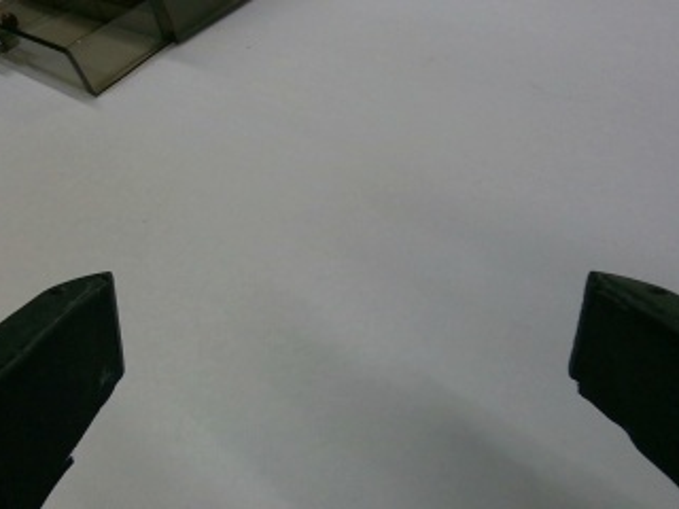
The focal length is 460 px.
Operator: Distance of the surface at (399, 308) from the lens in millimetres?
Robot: 160 mm.
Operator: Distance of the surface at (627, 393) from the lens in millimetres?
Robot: 82 mm.
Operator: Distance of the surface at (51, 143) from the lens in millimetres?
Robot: 245 mm.
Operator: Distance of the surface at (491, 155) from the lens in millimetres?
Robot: 205 mm.
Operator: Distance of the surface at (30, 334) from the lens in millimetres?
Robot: 63 mm.
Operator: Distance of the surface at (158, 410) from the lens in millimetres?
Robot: 142 mm.
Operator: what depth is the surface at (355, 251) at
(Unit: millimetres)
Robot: 178 mm.
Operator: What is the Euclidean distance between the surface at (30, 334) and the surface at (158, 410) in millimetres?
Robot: 88 mm.
